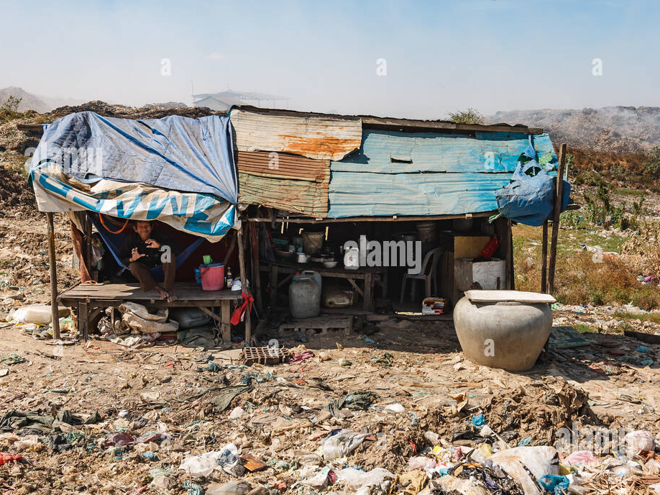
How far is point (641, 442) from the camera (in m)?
5.781
